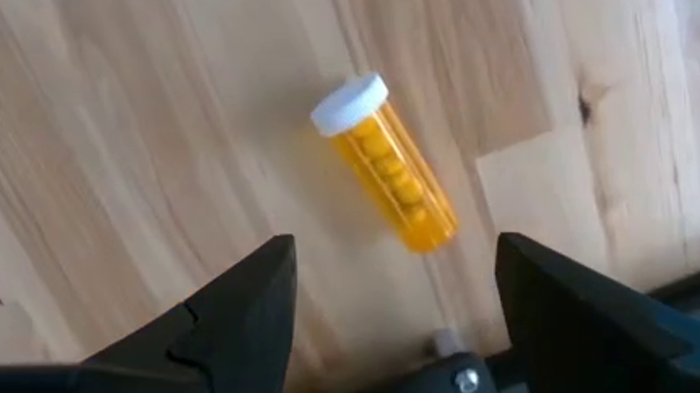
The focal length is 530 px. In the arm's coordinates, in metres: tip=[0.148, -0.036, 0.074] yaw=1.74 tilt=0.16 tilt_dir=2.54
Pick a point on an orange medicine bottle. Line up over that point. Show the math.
Orange medicine bottle: pixel (353, 116)
Going straight down, the gripper lands at: (362, 166)
Error right in the picture: about -0.004 m
Error up in the picture: about 0.018 m
Picture right, in the arm's axes = (cos(yaw), sin(yaw)) = (cos(1.74), sin(1.74)) = (-0.168, 0.986)
Picture up, in the arm's axes = (-sin(yaw), cos(yaw)) = (-0.986, -0.168)
Move = error right * picture right + error up * picture up = -0.004 * (-0.168, 0.986) + 0.018 * (-0.986, -0.168) = (-0.017, -0.007) m
New position = tip + move = (0.148, -0.036) + (-0.017, -0.007) = (0.131, -0.043) m
Length of the move = sqrt((-0.017)^2 + (-0.007)^2) = 0.018 m
Lined up before moving (within 0.02 m)? 0.018 < 0.02, so yes
